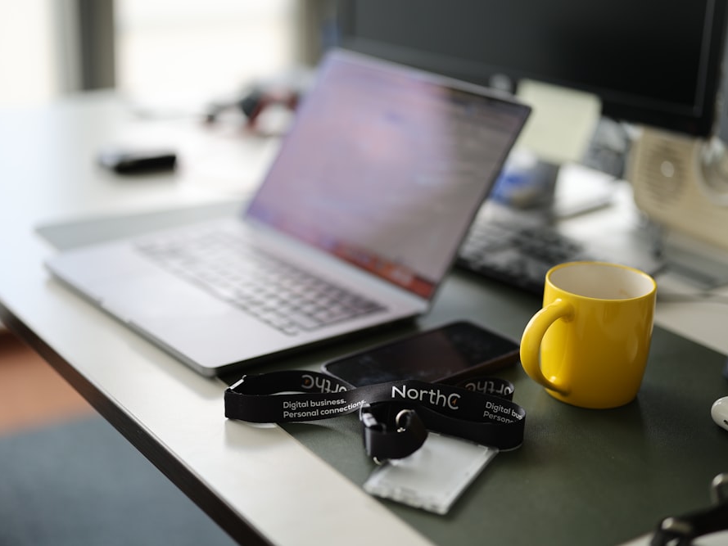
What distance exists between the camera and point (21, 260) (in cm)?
104

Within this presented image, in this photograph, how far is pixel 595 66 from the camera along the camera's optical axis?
105cm

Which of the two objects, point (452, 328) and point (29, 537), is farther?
point (29, 537)

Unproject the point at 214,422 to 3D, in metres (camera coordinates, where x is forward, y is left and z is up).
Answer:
(0.71, 0.12, -0.12)

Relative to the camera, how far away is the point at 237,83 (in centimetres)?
294

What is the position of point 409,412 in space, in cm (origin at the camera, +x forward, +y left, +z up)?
(67, -3, -10)

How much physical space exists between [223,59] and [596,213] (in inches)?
81.8

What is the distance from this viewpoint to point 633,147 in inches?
46.9

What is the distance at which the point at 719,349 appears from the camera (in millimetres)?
854

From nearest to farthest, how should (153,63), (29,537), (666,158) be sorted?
(666,158) < (29,537) < (153,63)

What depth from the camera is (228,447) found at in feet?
2.22

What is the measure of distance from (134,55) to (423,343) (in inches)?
85.7

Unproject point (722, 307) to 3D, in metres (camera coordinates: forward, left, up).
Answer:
(0.95, -0.38, -0.04)

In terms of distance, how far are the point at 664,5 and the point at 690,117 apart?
4.8 inches

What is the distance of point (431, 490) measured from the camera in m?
0.62

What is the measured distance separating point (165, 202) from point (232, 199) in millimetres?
94

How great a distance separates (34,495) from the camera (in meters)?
1.80

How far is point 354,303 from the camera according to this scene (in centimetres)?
92

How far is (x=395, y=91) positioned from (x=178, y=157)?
580 mm

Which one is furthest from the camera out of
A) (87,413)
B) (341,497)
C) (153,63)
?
(153,63)

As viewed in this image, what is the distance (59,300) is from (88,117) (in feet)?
2.86

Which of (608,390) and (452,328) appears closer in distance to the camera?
(608,390)
